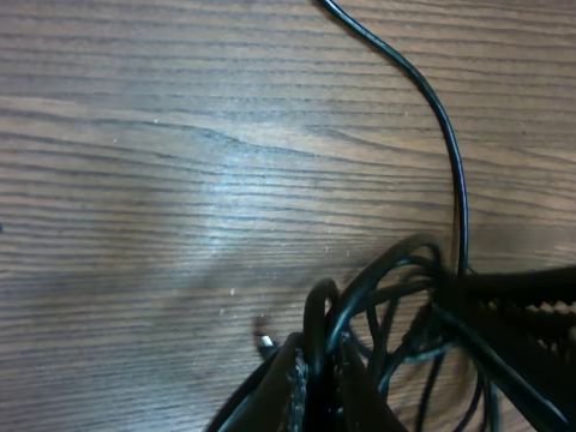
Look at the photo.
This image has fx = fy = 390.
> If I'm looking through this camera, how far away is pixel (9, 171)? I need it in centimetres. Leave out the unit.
16.9
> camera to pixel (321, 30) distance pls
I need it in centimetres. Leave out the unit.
20.6
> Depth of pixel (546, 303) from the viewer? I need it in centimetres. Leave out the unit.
14.7
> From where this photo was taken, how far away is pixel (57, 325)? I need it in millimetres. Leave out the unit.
174
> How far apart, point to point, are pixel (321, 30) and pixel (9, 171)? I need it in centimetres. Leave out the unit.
15.8
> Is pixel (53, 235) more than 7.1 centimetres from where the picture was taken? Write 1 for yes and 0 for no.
1
